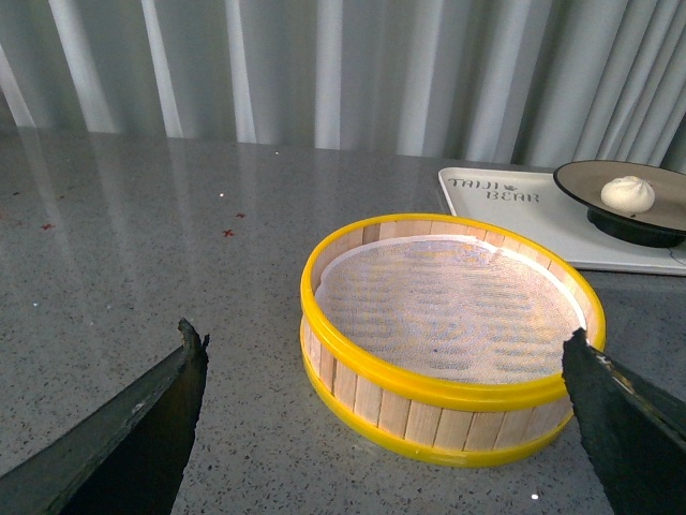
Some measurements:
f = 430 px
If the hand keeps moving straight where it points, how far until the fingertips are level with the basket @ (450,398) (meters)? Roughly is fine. About 0.09 meters along the axis.
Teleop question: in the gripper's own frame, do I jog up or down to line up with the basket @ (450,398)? Move the gripper down.
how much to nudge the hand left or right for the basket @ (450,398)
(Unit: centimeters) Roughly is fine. About 5 centimeters right, I think.
